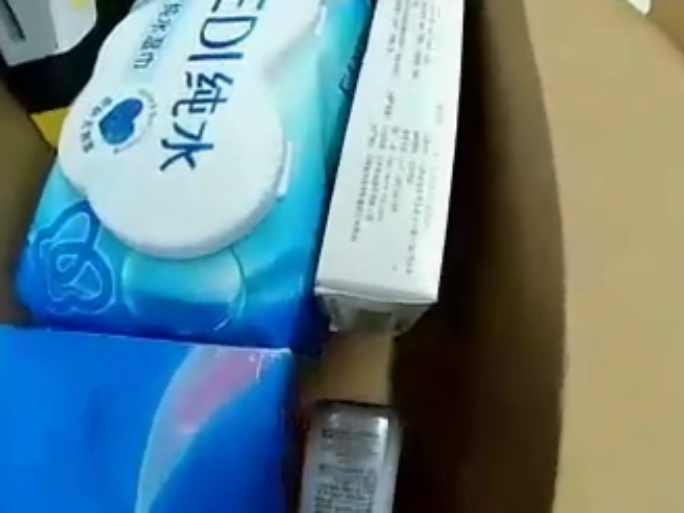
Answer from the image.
| distance camera to the spot at <290, 242> | 11.1 cm |
| d(the spot at <551, 67>, the spot at <71, 220>) | 13.4 cm |
| the spot at <551, 67> compared to the spot at <276, 336>, nearer | the spot at <551, 67> |
| measured depth of the spot at <203, 324> | 10.8 cm |
| the spot at <630, 32> distance from viewpoint | 11.8 cm |
| direct distance the spot at <630, 32>–the spot at <222, 169> | 14.7 cm |
| viewer distance to the spot at <71, 220> | 11.3 cm |
